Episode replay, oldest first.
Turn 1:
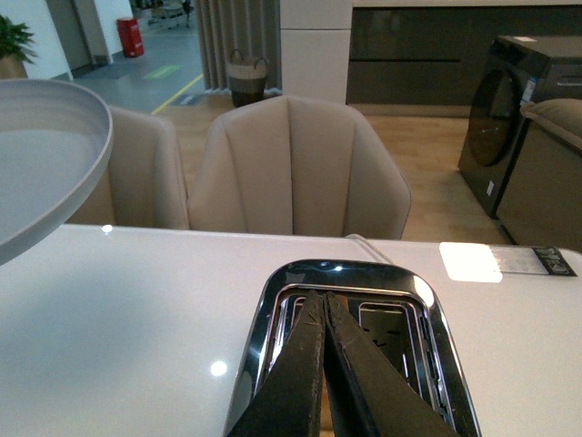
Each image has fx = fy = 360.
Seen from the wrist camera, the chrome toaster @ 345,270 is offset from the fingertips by 39 mm right.
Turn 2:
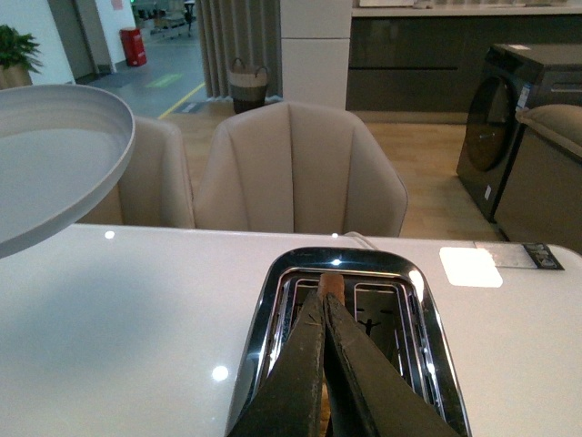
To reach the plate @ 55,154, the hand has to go left.
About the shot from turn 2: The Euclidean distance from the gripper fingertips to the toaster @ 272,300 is 219 mm.
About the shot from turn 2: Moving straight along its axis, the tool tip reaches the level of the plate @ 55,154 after 218 mm.
